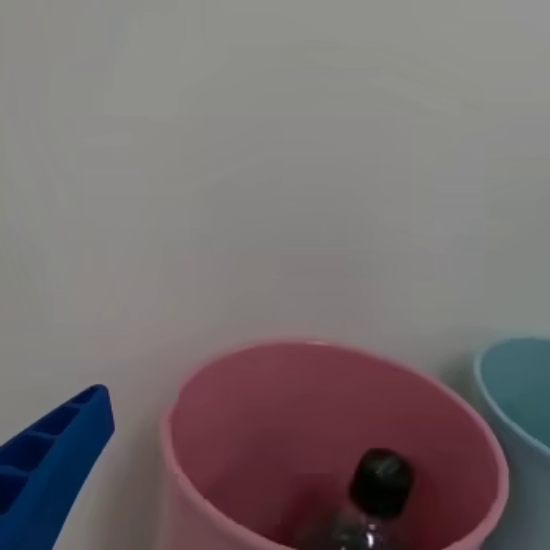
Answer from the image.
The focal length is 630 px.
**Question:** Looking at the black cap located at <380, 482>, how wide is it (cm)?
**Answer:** The black cap located at <380, 482>: about 3.0 centimeters.

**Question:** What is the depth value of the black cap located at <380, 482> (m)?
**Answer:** Roughly 0.334 meters.

